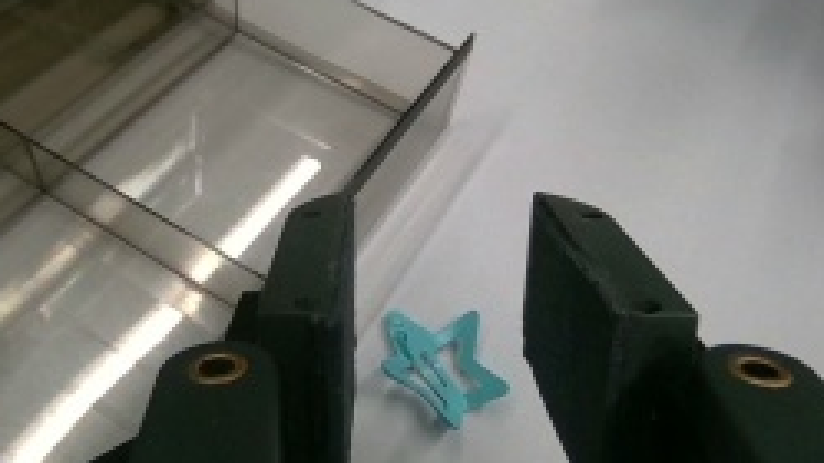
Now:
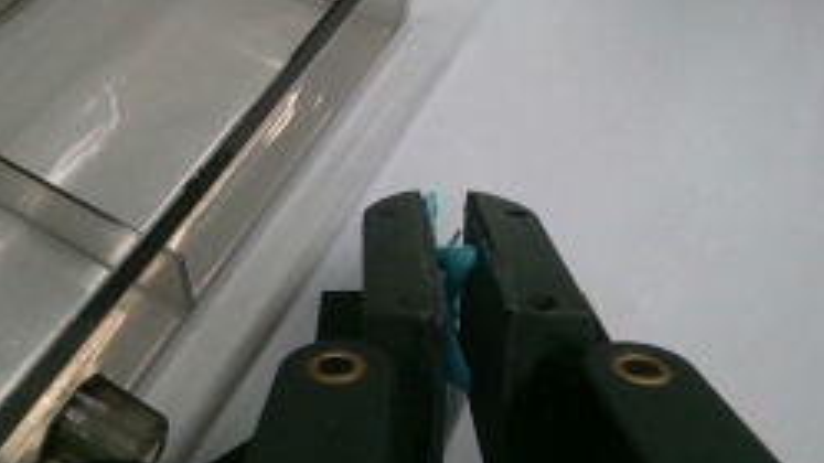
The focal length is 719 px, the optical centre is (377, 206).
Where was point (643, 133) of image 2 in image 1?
[632, 218]
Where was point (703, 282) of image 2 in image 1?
hidden
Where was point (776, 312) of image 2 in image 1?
hidden
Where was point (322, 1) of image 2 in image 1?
[382, 107]
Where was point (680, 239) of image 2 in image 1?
hidden
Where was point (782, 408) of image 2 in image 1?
hidden
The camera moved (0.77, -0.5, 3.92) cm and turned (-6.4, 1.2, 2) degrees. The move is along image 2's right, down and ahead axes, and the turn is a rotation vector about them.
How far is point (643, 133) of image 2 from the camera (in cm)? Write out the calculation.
Match in image 1: (632, 218)
Lens distortion: small
With the camera's turn undone = (632, 218) rotated by (6.4, -1.2, -2) degrees = (615, 129)
Shift in x = 615 - 643 = -28 px
Pixels from centre = 615 - 377 = 238 px
Depth = (focal length * move right - pixels from centre * move ahead) / shift = (719 * 0.77 - 238 * 3.92) / (-28) = (553.63 - 932.96) / (-28) = -379.33 / (-28) = 13.5 cm
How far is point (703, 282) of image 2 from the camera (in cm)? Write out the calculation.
Match in image 1: hidden, so can't triangulate
Depth ~ 12.6 cm
